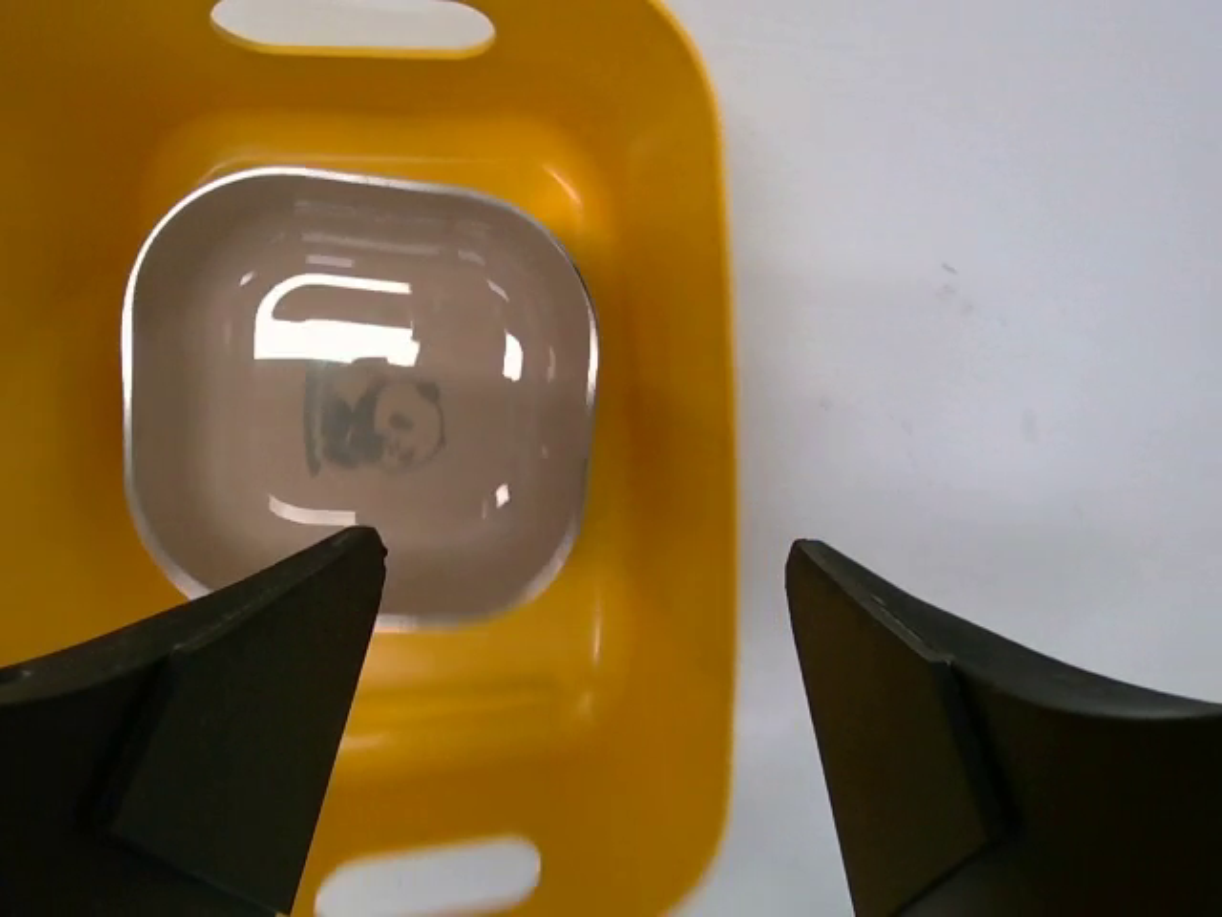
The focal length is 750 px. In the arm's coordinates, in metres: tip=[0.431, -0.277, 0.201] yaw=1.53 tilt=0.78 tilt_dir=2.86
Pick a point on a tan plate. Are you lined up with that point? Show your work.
Tan plate: at (354, 348)
Where the gripper would land if lowered vertically: (509, 458)
Gap right in the image ≈ -0.057 m
Gap up in the image ≈ 0.041 m
Image right, in the arm's axes = (cos(yaw), sin(yaw)) = (cos(1.53), sin(1.53)) = (0.041, 0.999)
Image up, in the arm's axes = (-sin(yaw), cos(yaw)) = (-0.999, 0.041)
Move = gap right × image right + gap up × image up = -0.057 × (0.041, 0.999) + 0.041 × (-0.999, 0.041) = (-0.043, -0.055) m
New position = tip + move = (0.431, -0.277) + (-0.043, -0.055) = (0.388, -0.332) m
Distance to move = √((-0.043)² + (-0.055)²) = 0.070 m
Lined up (within 0.02 m)? 0.070 ≥ 0.02, so no
